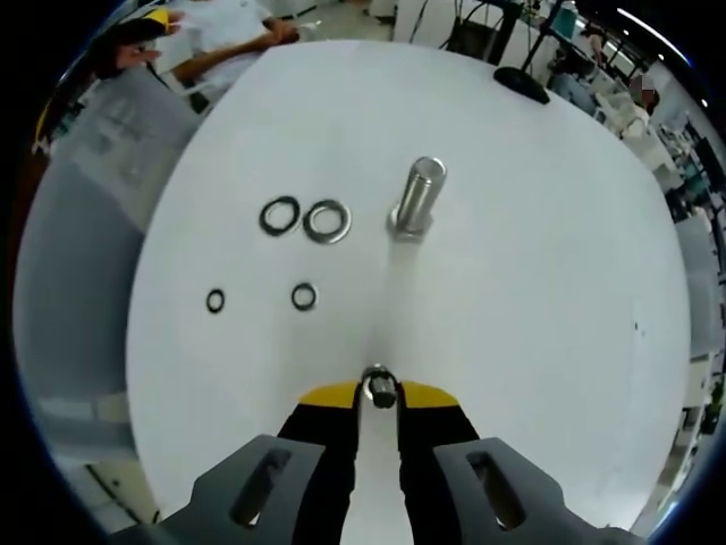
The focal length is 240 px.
Q1. What depth does the camera see the point at (312, 338) at?
A) 5.9 inches B) 3.2 inches
A1. A)

Q2. Determine the distance from the point at (399, 74) to the point at (312, 338).
A) 6.1 inches B) 13.0 inches
A2. B)

Q3. What's farther from the viewpoint: the point at (210, 451) or the point at (399, 74)?
A) the point at (210, 451) B) the point at (399, 74)
A3. B)

Q4. The point at (210, 451) from the point at (373, 128), distance?
A) 12.6 inches B) 24.6 inches C) 48.1 inches D) 93.9 inches
A4. A)

Q5. I'm trying to figure out if the point at (373, 128) or the point at (534, 387) is closer to the camera. Which?
A) the point at (534, 387) B) the point at (373, 128)
A5. A)

Q6. Check if the point at (349, 76) is closer to camera than the point at (281, 338).
A) Yes B) No
A6. B)

